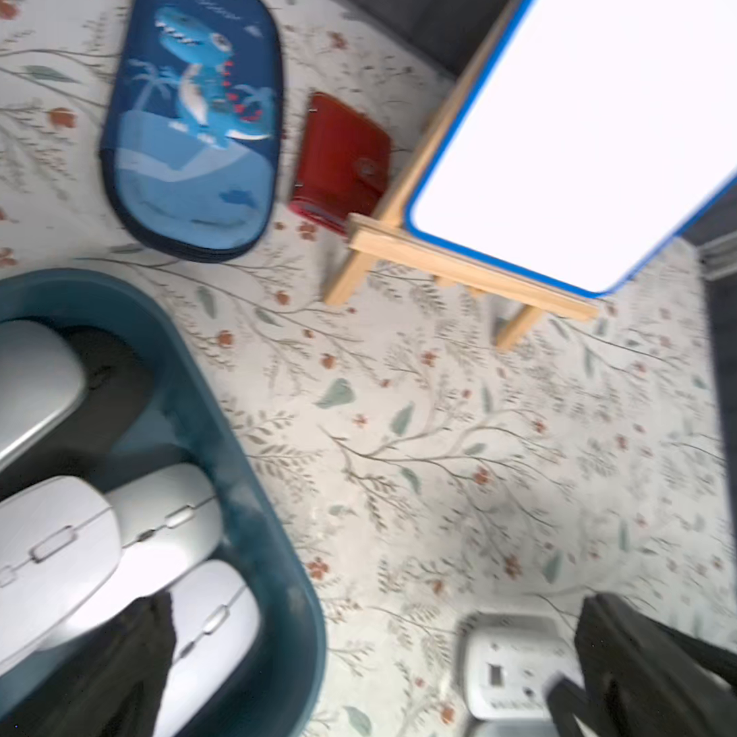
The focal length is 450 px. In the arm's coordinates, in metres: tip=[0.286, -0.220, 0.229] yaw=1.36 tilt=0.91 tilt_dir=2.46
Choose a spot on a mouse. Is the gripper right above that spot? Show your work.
Mouse: pixel (12, 573)
Where the gripper would land: (198, 555)
Gap right in the picture ≈ -0.079 m
Gap up in the picture ≈ -0.002 m
Picture right, in the arm's axes = (cos(yaw), sin(yaw)) = (cos(1.36), sin(1.36)) = (0.209, 0.978)
Picture up, in the arm's axes = (-sin(yaw), cos(yaw)) = (-0.978, 0.209)
Move = gap right × picture right + gap up × picture up = -0.079 × (0.209, 0.978) + (-0.002) × (-0.978, 0.209) = (-0.015, -0.078) m
Goal = tip + move = (0.286, -0.220) + (-0.015, -0.078) = (0.271, -0.298) m
Length of the move = √((-0.015)² + (-0.078)²) = 0.079 m
Lined up (within 0.02 m)? 0.079 ≥ 0.02, so no
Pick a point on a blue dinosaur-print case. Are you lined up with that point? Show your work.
Blue dinosaur-print case: pixel (196, 106)
Where the gripper would land: (198, 555)
Gap right in the picture ≈ -0.032 m
Gap up in the picture ≈ 0.259 m
Picture right, in the arm's axes = (cos(yaw), sin(yaw)) = (cos(1.36), sin(1.36)) = (0.209, 0.978)
Picture up, in the arm's axes = (-sin(yaw), cos(yaw)) = (-0.978, 0.209)
Move = gap right × picture right + gap up × picture up = -0.032 × (0.209, 0.978) + 0.259 × (-0.978, 0.209) = (-0.260, 0.023) m
Goal = tip + move = (0.286, -0.220) + (-0.260, 0.023) = (0.026, -0.197) m
Length of the move = √((-0.260)² + 0.023²) = 0.261 m
Lined up (within 0.02 m)? 0.261 ≥ 0.02, so no
